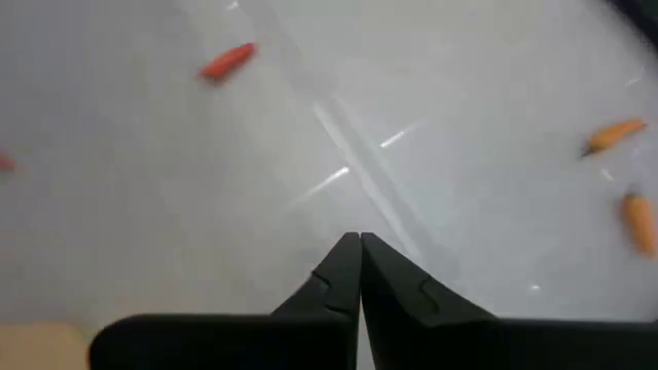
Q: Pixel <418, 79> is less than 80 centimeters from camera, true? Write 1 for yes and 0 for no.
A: 1
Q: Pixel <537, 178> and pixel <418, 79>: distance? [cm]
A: 13
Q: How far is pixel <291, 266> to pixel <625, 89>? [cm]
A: 34
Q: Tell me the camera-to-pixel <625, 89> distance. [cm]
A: 30
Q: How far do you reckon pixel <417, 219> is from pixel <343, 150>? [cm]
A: 9
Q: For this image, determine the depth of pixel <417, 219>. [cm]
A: 28
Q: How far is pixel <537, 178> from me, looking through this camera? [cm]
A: 29
